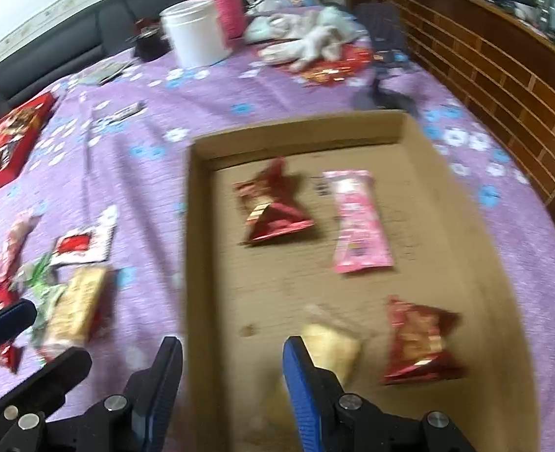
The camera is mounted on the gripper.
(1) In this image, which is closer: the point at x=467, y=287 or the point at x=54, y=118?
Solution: The point at x=467, y=287.
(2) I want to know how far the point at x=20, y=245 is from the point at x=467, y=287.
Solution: 445 mm.
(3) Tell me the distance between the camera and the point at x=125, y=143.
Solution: 324 mm.
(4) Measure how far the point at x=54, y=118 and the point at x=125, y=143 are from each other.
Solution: 276 mm.
